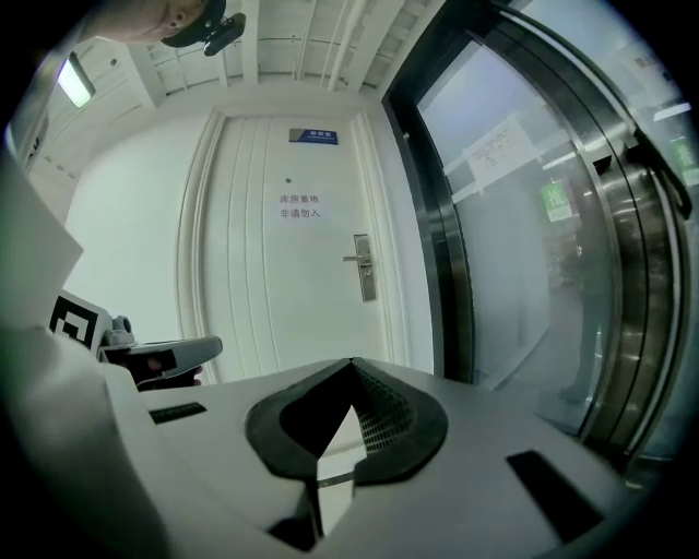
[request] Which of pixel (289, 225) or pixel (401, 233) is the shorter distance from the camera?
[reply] Pixel (289, 225)
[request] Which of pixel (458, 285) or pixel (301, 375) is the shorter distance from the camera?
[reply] Pixel (301, 375)
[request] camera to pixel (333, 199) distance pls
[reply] 30.9 inches
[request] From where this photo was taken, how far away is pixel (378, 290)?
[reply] 31.6 inches
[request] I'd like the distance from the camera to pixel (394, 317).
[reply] 30.9 inches
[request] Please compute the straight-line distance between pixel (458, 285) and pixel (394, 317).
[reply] 15.9 inches
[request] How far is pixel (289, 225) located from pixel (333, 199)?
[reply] 10.3 inches
